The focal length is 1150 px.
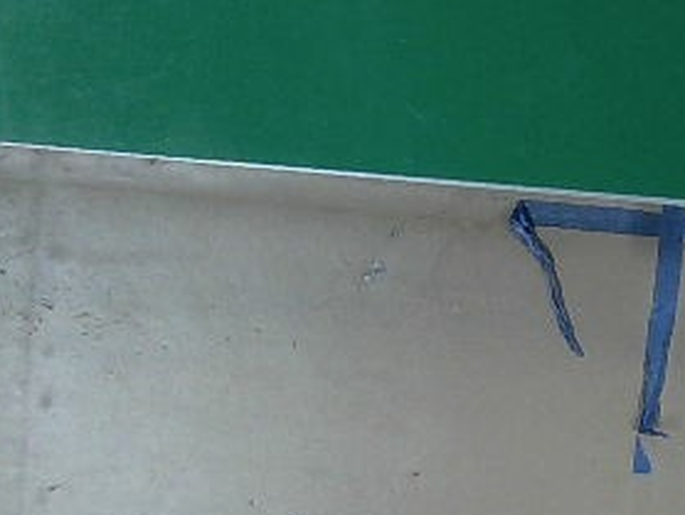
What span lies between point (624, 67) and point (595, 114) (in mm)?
18

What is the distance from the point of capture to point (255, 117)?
389 millimetres

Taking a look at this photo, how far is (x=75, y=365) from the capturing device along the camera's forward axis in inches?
18.72

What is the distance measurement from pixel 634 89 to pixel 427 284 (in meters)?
0.123

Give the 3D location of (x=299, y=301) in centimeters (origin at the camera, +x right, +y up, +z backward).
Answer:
(-1.7, -1.8, -46.4)

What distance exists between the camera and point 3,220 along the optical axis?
476 mm

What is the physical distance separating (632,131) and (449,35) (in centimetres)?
6.8

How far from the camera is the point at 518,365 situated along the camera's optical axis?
1.491 ft

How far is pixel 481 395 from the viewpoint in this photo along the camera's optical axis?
0.457 m

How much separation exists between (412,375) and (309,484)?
61 millimetres

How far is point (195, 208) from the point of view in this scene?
0.467 meters

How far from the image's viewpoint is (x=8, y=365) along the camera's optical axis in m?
0.478

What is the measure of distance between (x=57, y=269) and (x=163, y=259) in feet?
0.139

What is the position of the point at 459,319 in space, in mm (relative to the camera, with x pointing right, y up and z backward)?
(47, -25, -457)

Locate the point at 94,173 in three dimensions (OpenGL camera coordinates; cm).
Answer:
(-9.6, 3.3, -47.0)

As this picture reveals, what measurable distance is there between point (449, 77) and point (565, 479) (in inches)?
6.88

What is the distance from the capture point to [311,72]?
0.387 m

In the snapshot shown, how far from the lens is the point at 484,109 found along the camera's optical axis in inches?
14.99
